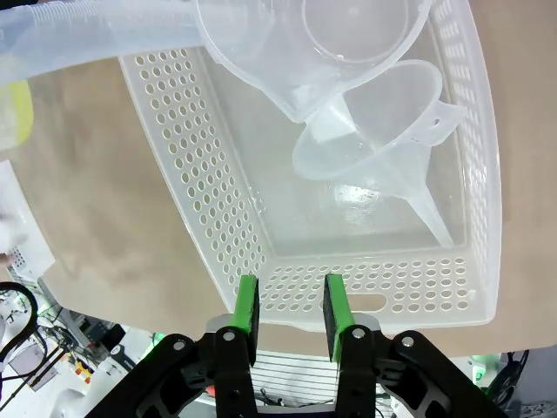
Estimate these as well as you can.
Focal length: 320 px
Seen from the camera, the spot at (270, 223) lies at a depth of 11.9 inches.
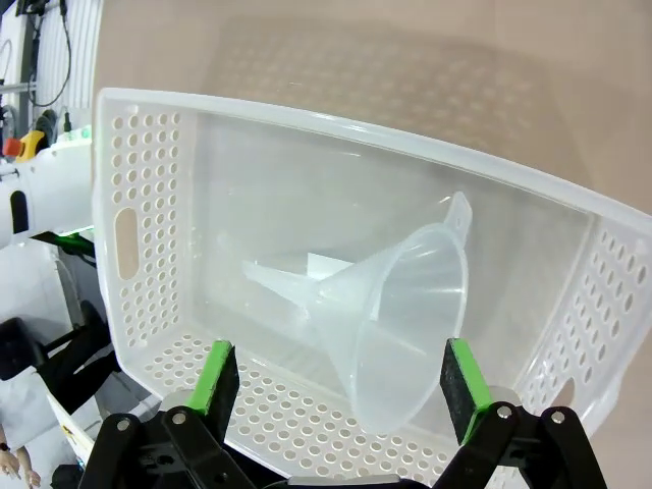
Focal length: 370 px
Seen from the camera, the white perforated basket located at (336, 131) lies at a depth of 5.1 inches.
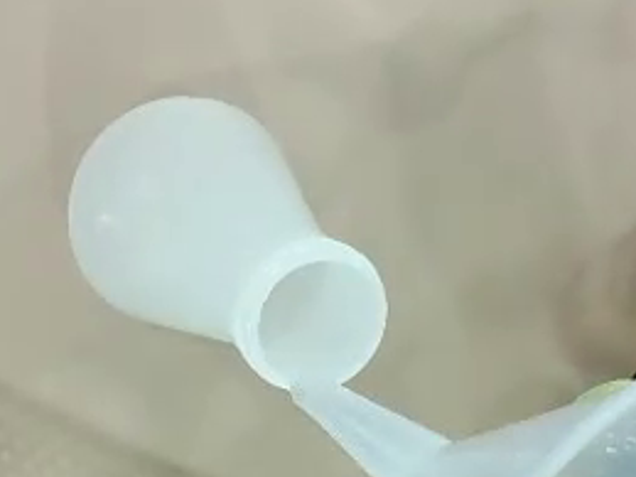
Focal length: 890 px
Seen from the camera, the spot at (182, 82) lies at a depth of 15.8 inches.
